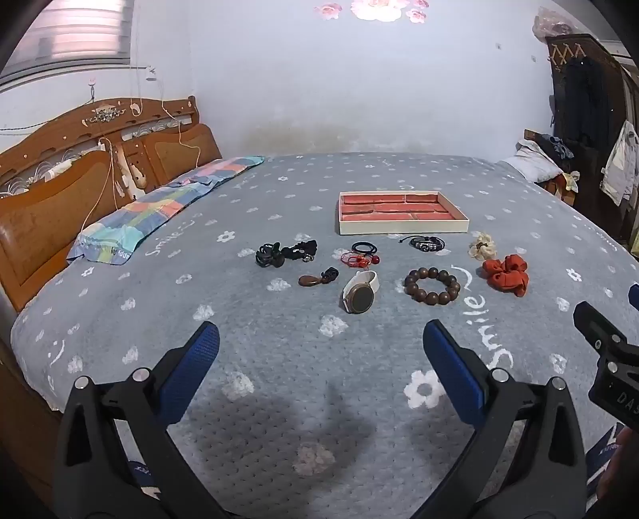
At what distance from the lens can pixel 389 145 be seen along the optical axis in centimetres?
162.0

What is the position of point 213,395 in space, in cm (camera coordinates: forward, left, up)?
(23.6, 12.3, -16.5)

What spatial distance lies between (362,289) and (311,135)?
158.9cm

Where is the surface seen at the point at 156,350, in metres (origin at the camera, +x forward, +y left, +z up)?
(0.293, 0.245, -0.144)

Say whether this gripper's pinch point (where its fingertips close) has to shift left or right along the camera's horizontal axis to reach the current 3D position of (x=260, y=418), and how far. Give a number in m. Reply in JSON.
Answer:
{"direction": "left", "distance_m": 0.062}

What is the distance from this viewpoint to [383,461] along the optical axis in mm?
164

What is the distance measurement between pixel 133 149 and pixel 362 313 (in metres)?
1.342

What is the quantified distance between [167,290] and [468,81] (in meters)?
2.130

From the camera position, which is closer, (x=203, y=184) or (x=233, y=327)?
(x=233, y=327)

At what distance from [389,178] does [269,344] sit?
93.1cm

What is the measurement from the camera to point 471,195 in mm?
795

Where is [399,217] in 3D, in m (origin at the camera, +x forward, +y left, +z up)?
(0.640, -0.216, 0.100)

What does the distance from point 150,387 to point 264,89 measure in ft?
6.285

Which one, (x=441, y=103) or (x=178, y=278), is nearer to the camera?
(x=178, y=278)

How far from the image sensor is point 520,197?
0.779m

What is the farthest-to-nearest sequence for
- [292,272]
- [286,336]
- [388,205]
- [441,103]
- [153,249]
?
[441,103]
[388,205]
[153,249]
[292,272]
[286,336]

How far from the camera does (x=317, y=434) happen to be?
19.8 centimetres

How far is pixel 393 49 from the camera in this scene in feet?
4.017

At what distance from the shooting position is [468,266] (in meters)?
0.416

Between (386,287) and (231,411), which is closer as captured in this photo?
(231,411)

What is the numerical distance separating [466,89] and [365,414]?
2044 mm

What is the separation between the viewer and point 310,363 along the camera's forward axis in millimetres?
277

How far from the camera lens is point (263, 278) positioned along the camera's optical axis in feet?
1.438

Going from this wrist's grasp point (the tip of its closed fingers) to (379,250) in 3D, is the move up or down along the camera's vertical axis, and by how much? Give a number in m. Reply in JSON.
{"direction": "up", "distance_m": 0.043}

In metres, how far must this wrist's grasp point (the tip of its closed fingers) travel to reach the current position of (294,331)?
0.209

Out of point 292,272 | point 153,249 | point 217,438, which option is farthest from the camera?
point 153,249

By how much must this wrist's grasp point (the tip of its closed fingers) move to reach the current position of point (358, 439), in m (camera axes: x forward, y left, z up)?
(0.059, -0.039, -0.145)
